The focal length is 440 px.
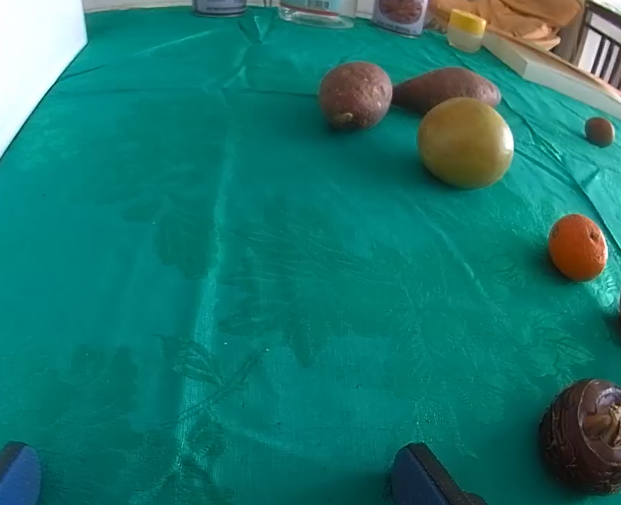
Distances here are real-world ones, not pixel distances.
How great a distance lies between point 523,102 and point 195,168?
343 mm

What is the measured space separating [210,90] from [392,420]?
0.770ft

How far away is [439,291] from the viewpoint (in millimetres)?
168

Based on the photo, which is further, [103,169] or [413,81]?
[413,81]

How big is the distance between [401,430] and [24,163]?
0.217 meters

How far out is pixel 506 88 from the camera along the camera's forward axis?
1.334 ft

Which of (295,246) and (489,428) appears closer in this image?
(489,428)

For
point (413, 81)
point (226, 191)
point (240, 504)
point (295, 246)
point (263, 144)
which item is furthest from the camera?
point (413, 81)

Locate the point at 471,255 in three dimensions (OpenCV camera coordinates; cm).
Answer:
(7.3, -0.1, 18.8)

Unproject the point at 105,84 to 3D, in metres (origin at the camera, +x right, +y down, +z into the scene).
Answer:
(-0.137, -0.125, 0.274)

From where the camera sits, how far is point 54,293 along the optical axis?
0.137 m

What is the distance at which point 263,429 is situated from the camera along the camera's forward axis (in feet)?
0.377

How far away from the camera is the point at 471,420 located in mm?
129

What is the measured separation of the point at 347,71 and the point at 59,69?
22.1cm

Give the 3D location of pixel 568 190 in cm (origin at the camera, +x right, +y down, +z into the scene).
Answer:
(18.0, -4.9, 26.5)

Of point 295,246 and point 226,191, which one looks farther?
point 226,191

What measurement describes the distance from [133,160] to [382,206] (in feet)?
0.399

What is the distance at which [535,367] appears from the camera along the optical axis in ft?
0.489

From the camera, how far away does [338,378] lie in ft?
0.433

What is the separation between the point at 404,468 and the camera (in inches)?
4.08

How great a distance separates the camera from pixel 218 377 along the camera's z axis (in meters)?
0.125

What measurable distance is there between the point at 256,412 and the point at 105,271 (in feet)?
0.253

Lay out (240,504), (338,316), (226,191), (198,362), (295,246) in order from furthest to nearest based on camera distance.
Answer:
(226,191), (295,246), (338,316), (198,362), (240,504)
